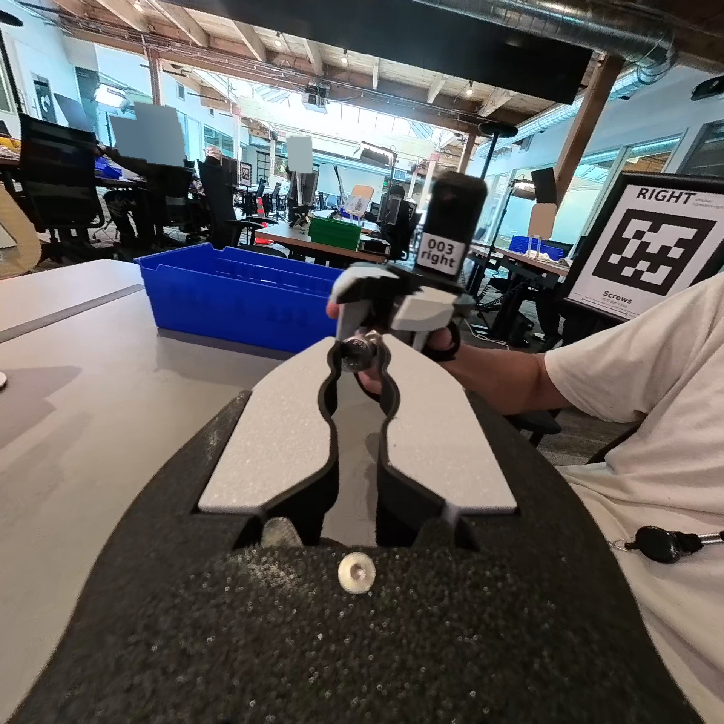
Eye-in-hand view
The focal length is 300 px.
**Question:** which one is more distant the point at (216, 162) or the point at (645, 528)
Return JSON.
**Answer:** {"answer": "point at (216, 162)"}

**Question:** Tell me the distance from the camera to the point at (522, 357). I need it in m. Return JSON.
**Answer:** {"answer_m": 0.45}

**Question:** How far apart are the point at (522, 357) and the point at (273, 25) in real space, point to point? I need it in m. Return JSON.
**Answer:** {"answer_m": 4.65}

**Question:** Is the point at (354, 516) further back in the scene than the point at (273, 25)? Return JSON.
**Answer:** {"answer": false}

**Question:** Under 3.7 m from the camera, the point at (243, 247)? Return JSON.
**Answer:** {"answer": true}

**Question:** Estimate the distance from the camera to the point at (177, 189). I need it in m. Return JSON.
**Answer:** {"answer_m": 3.20}

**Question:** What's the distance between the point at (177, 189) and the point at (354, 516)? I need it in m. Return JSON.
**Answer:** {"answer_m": 4.03}

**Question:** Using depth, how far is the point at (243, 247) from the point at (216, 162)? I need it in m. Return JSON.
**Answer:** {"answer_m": 1.81}

